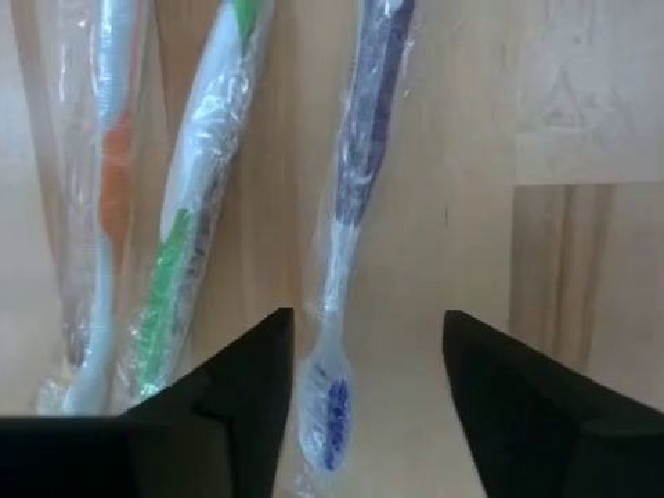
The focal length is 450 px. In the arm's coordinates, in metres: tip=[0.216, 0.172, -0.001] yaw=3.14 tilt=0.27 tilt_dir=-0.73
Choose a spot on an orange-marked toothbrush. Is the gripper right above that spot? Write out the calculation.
Orange-marked toothbrush: pixel (114, 194)
Where the gripper would land: (374, 312)
Offset right in the picture ≈ -0.074 m
Offset up in the picture ≈ 0.031 m
Picture right, in the arm's axes = (cos(yaw), sin(yaw)) = (cos(3.14), sin(3.14)) = (-1.000, 0.002)
Picture up, in the arm's axes = (-sin(yaw), cos(yaw)) = (-0.002, -1.000)
Move = offset right × picture right + offset up × picture up = -0.074 × (-1.000, 0.002) + 0.031 × (-0.002, -1.000) = (0.074, -0.031) m
Target = tip + move = (0.216, 0.172) + (0.074, -0.031) = (0.290, 0.141) m
Length of the move = √(0.074² + (-0.031)²) = 0.080 m
Lined up (within 0.02 m)? 0.080 ≥ 0.02, so no
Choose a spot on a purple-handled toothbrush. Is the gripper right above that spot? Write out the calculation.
Purple-handled toothbrush: pixel (354, 206)
Where the gripper would land: (374, 312)
Offset right in the picture ≈ -0.006 m
Offset up in the picture ≈ 0.029 m
Picture right, in the arm's axes = (cos(yaw), sin(yaw)) = (cos(3.14), sin(3.14)) = (-1.000, 0.002)
Picture up, in the arm's axes = (-sin(yaw), cos(yaw)) = (-0.002, -1.000)
Move = offset right × picture right + offset up × picture up = -0.006 × (-1.000, 0.002) + 0.029 × (-0.002, -1.000) = (0.006, -0.029) m
Target = tip + move = (0.216, 0.172) + (0.006, -0.029) = (0.222, 0.143) m
Length of the move = √(0.006² + (-0.029)²) = 0.030 m
Lined up (within 0.02 m)? 0.030 ≥ 0.02, so no
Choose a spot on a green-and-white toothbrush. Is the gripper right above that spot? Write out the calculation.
Green-and-white toothbrush: pixel (195, 180)
Where the gripper would land: (374, 312)
Offset right in the picture ≈ -0.046 m
Offset up in the picture ≈ 0.035 m
Picture right, in the arm's axes = (cos(yaw), sin(yaw)) = (cos(3.14), sin(3.14)) = (-1.000, 0.002)
Picture up, in the arm's axes = (-sin(yaw), cos(yaw)) = (-0.002, -1.000)
Move = offset right × picture right + offset up × picture up = -0.046 × (-1.000, 0.002) + 0.035 × (-0.002, -1.000) = (0.046, -0.035) m
Target = tip + move = (0.216, 0.172) + (0.046, -0.035) = (0.262, 0.137) m
Length of the move = √(0.046² + (-0.035)²) = 0.058 m
Lined up (within 0.02 m)? 0.058 ≥ 0.02, so no
